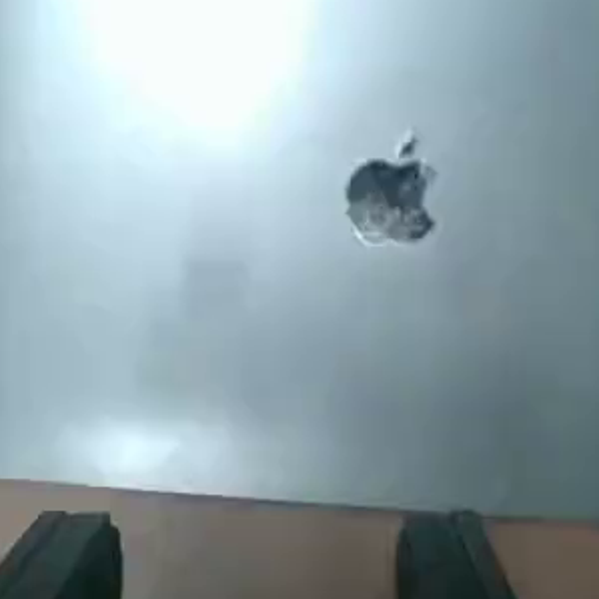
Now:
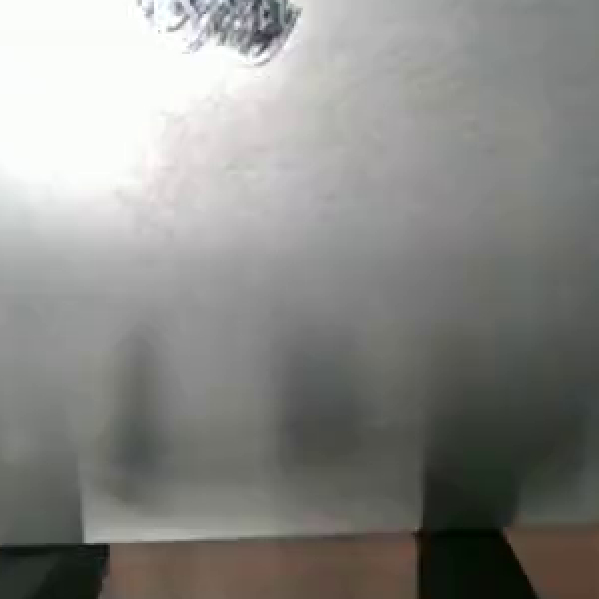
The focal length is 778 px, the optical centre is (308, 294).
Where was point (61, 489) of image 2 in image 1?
out of view
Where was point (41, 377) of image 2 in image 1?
out of view
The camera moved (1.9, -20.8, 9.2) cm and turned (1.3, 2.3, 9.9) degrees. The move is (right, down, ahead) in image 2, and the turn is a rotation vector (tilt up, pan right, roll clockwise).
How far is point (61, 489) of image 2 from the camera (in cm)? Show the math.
Match in image 1: out of view, so can't triangulate
Depth ≈ 13.9 cm
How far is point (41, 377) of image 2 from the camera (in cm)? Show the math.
Match in image 1: out of view, so can't triangulate
Depth ≈ 13.5 cm
